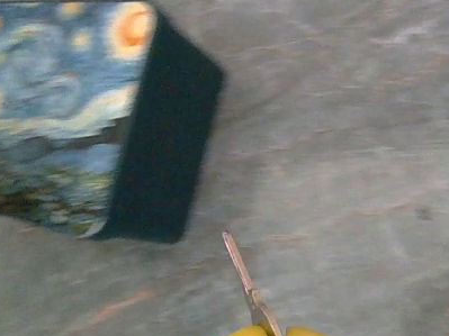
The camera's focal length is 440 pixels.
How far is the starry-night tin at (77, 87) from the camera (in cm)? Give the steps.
Real size: about 12.6 cm
Edges: (43, 224), (100, 0)
Size in pixels = sqrt((100 - 43)^2 + (224 - 0)^2) = 231 px
Distance from the camera = focal length * real size / size in pixels = 440 * 12.6 / 231 = 24.0 cm
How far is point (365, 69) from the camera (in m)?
0.26
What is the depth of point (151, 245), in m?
0.29
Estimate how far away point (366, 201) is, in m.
0.24
